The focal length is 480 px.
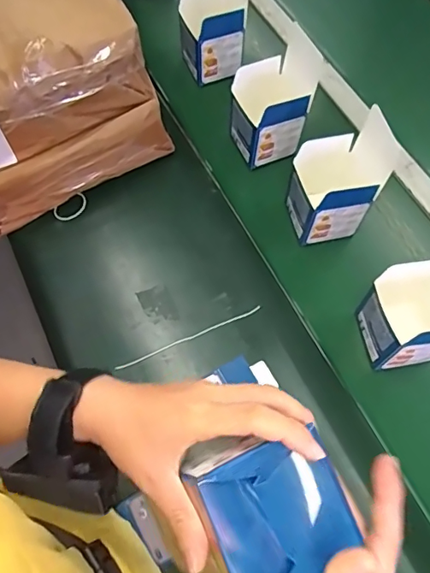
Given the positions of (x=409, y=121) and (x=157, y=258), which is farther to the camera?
(x=409, y=121)

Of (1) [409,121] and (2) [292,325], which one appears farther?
(1) [409,121]

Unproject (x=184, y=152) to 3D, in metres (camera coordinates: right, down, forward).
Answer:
(-0.048, -0.205, 0.726)

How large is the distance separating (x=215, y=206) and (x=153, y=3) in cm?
47.8

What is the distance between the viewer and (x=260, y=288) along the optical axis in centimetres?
65.8

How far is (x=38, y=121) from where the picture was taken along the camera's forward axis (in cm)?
58.9

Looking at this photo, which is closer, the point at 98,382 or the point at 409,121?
the point at 98,382

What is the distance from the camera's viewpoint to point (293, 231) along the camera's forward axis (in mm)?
702

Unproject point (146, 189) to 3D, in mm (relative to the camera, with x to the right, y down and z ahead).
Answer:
(-107, -152, 739)

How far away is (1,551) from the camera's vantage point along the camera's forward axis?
0.229m

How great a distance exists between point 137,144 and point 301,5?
76.1cm

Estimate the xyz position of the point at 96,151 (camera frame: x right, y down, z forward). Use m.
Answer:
(-0.163, -0.185, 0.646)

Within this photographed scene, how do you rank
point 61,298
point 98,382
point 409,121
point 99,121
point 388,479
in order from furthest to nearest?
point 409,121, point 61,298, point 99,121, point 98,382, point 388,479

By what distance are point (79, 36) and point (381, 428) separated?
641mm

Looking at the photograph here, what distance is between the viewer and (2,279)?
209.8 centimetres

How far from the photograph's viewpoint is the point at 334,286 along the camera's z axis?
2.277ft

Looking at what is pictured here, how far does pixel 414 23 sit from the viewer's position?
3.553ft

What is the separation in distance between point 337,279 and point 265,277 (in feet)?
0.359

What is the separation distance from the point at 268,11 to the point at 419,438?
2.454 feet

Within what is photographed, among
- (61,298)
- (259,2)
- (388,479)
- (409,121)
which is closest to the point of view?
(388,479)

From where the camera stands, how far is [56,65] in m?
0.552

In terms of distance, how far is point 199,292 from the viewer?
67.4 cm

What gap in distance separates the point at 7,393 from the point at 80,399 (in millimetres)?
68
